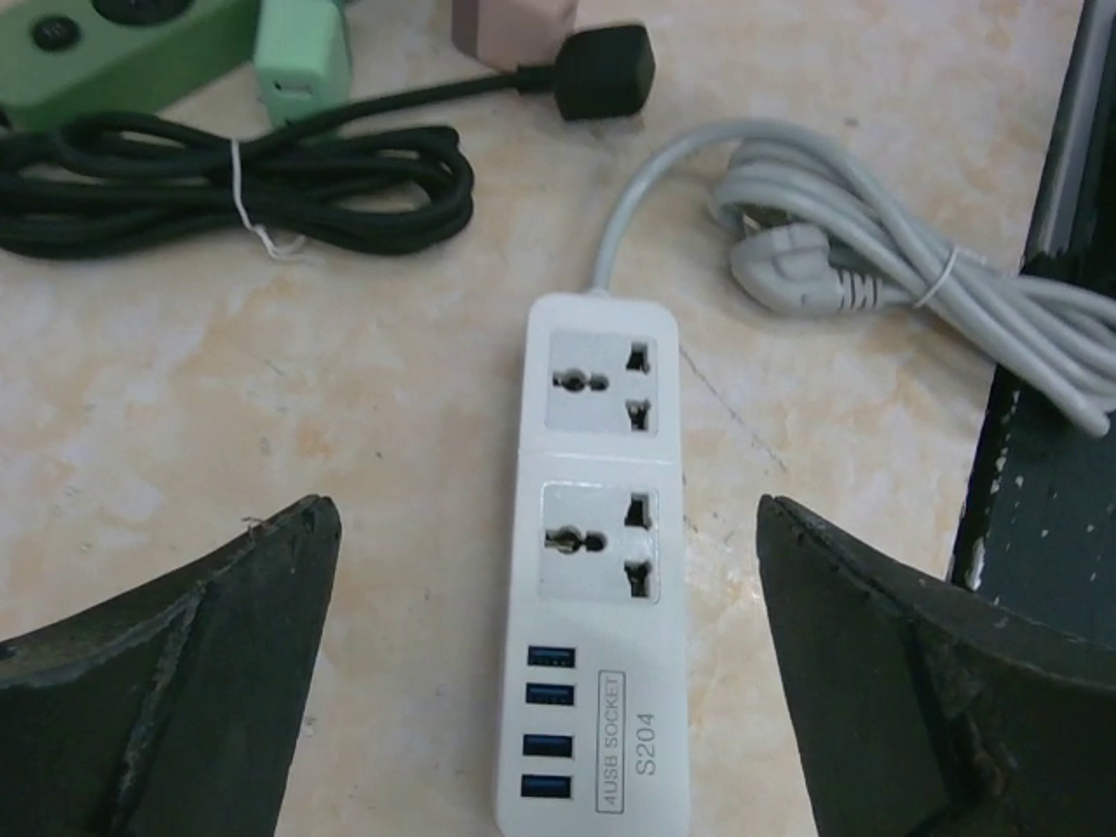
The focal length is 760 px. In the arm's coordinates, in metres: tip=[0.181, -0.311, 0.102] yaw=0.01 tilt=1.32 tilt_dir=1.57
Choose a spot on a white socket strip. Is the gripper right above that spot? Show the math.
White socket strip: at (600, 574)
Spot straight below the gripper: (531, 586)
Offset right in the image ~ 0.019 m
Offset up in the image ~ 0.004 m
Image right, in the arm's axes = (cos(yaw), sin(yaw)) = (cos(0.01), sin(0.01)) = (1.000, 0.010)
Image up, in the arm's axes = (-sin(yaw), cos(yaw)) = (-0.010, 1.000)
Move = offset right * image right + offset up * image up = 0.019 * (1.000, 0.010) + 0.004 * (-0.010, 1.000) = (0.019, 0.004) m
Goal = tip + move = (0.181, -0.311) + (0.019, 0.004) = (0.200, -0.307) m
Length of the move = sqrt(0.019**2 + 0.004**2) = 0.019 m
Lined up (within 0.02 m)? 0.019 < 0.02, so yes
